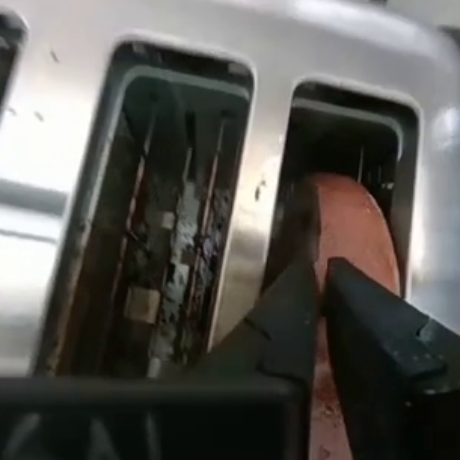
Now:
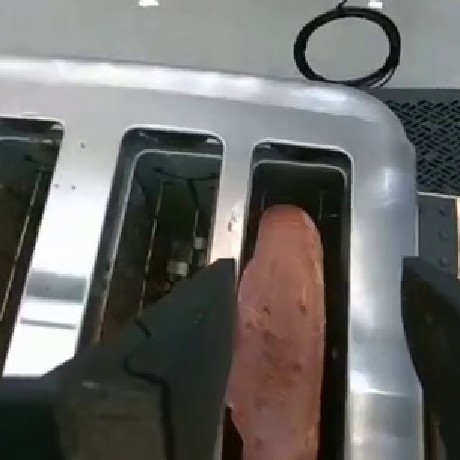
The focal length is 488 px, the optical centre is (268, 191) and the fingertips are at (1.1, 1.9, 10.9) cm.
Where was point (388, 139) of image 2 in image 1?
out of view
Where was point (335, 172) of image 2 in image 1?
[386, 128]
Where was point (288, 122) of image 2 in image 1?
[343, 56]
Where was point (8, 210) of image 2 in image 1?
out of view
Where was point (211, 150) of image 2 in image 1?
[232, 82]
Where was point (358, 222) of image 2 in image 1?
[423, 196]
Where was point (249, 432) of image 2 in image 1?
out of view
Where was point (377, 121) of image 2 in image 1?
[450, 67]
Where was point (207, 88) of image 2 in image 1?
out of view
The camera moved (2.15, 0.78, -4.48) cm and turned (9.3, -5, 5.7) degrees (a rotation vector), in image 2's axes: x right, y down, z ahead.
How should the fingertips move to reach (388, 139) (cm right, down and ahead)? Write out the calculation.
Same point in image 1: out of view, so can't triangulate
Estimated depth ≈ 18.5 cm
Right of the camera = (x − centre x) × depth ÷ focal length = (388 − 268) × 18.5 ÷ 488 = 4.5 cm
Down from the camera = (y − centre y) × depth ÷ focal length = (139 − 191) × 18.5 ÷ 488 = -2.0 cm
From the fingertips = (right, down, depth) − fingertips = (4.5, -2.0, 18.5) − (1.1, 1.9, 10.9) = (3.4, -3.9, 7.6) cm
Between the fingers? no
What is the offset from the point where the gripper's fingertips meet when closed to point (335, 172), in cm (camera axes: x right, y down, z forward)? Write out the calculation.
Same point in image 1: (386, 128)
Lens distortion: small
With the camera's turn undone = (386, 128) rotated by (-9.3, 5, -5.7) degrees = (428, 193)
Shift in x = 428 − 335 = 93 px
Pixels from centre = 428 − 268 = 160 px
Depth = (focal length × move right − pixels from centre × move ahead) ÷ shift = (488 × 2.15 − 160 × (-4.48)) ÷ 93 = (1049.2 − (-716.8)) ÷ 93 = 1766 ÷ 93 = 19.0 cm
Right of the camera = (x − centre x) × depth ÷ focal length = (335 − 268) × 19.0 ÷ 488 = 2.6 cm
Down from the camera = (y − centre y) × depth ÷ focal length = (172 − 191) × 19.0 ÷ 488 = -0.7 cm
From the fingertips = (right, down, depth) − fingertips = (2.6, -0.7, 19.0) − (1.1, 1.9, 10.9) = (1.5, -2.6, 8.1) cm
Between the fingers? no
